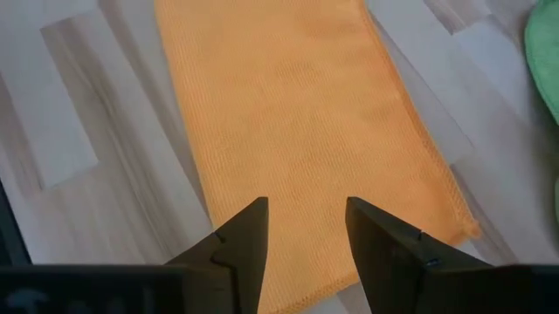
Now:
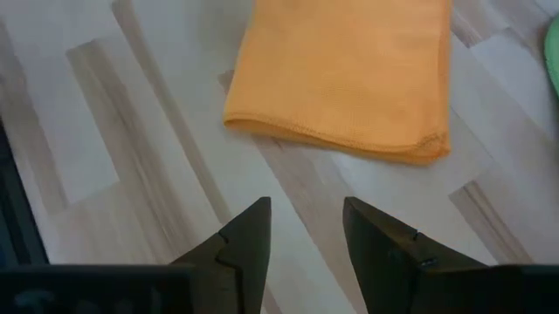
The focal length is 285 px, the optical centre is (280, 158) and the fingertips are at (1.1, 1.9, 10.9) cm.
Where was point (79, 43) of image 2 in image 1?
[54, 19]
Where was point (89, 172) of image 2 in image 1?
[66, 153]
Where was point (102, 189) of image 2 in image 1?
[81, 172]
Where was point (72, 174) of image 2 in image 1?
[48, 155]
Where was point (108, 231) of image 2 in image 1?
[88, 215]
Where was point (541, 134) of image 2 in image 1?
[521, 124]
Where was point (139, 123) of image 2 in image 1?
[118, 104]
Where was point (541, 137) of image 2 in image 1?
[521, 127]
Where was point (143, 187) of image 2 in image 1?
[124, 170]
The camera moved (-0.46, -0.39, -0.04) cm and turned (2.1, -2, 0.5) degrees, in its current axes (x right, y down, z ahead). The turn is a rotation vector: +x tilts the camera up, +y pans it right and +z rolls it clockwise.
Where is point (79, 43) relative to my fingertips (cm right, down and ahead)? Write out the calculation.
Match in image 1: (54, 19)
Lens distortion: small
With the camera's turn undone = (54, 19) rotated by (-2.1, 2, -0.5) degrees = (72, 37)
Disparity in x = 72 - 79 = -7 px, too small to triangulate
Depth by eye: about 21.2 cm
Right of the camera: about -15.1 cm
Down from the camera: about -8.7 cm
From the fingertips = (right, down, depth) - fingertips = (-15.1, -8.7, 21.2) - (1.1, 1.9, 10.9) = (-16.2, -10.6, 10.3) cm
Is that point where the fingertips would close? no
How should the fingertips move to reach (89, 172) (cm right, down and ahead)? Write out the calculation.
Match in image 1: (66, 153)
Lens distortion: small
With the camera's turn undone = (66, 153) rotated by (-2.1, 2, -0.5) degrees = (81, 165)
Disparity in x = 81 - 89 = -8 px, too small to triangulate
Depth by eye: about 18.3 cm
Right of the camera = (x - centre x) * depth / focal length = (89 - 280) * 18.3 / 285 = -12.3 cm
Down from the camera = (y - centre y) * depth / focal length = (172 - 158) * 18.3 / 285 = 0.9 cm
From the fingertips = (right, down, depth) - fingertips = (-12.3, 0.9, 18.3) - (1.1, 1.9, 10.9) = (-13.4, -1.0, 7.4) cm
Is that point where the fingertips would close? no
